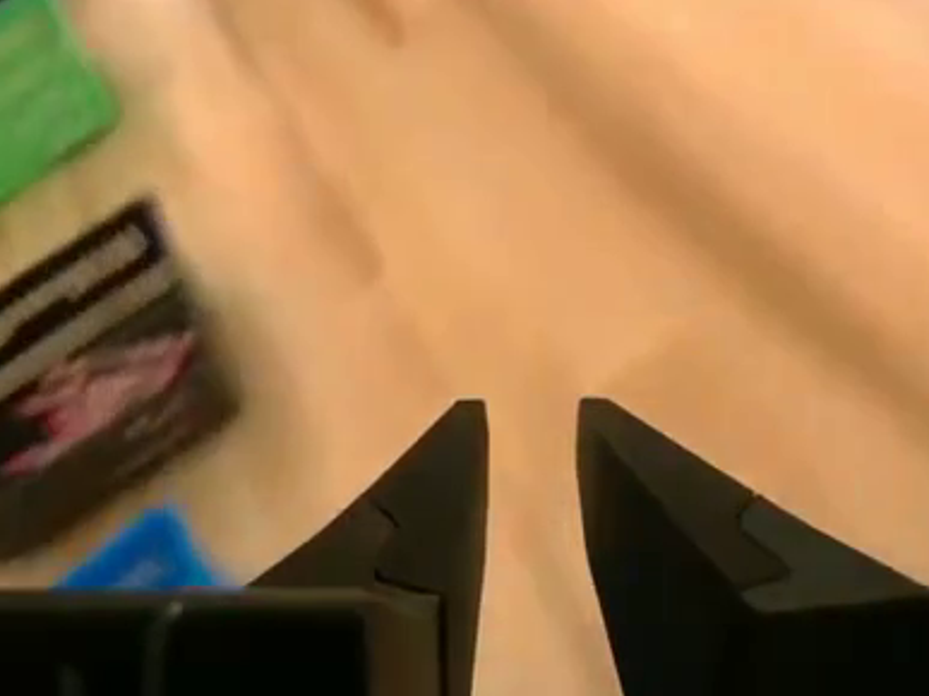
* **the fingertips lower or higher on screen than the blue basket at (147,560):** Higher.
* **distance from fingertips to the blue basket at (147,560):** 20 cm.
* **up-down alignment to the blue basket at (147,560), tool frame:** Down by 12 cm.
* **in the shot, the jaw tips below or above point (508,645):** Above.
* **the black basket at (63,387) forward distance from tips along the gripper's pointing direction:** 24 cm.
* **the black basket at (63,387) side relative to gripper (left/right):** Left.
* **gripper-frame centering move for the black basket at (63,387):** Left by 21 cm, then down by 12 cm.
